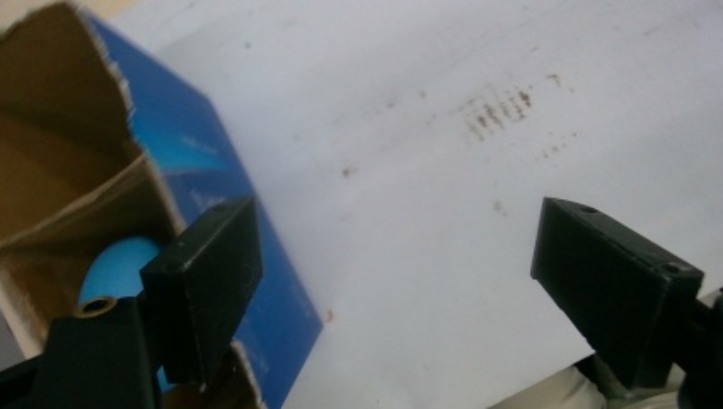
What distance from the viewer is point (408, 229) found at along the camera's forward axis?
0.345m

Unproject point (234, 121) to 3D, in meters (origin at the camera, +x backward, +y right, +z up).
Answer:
(-0.354, -0.122, 0.080)

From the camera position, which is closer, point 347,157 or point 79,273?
point 79,273

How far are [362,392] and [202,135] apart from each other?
26.9 centimetres

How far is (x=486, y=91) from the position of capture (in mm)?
343

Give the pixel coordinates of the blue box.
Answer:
[214,161]

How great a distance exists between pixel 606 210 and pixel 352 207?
23.4 cm

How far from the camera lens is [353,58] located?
0.349 metres

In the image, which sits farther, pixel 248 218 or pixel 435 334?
pixel 435 334

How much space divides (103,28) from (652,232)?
1.478 ft

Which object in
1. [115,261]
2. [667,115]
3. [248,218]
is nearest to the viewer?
[248,218]

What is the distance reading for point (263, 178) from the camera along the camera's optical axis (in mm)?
352

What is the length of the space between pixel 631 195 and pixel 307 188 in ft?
0.980

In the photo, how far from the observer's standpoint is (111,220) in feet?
0.761

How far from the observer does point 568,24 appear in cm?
34.1

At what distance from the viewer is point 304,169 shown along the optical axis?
0.350 meters

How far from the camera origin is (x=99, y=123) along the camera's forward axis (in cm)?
30.4

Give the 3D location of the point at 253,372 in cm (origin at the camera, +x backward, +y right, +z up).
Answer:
(-18.4, -5.4, -8.4)
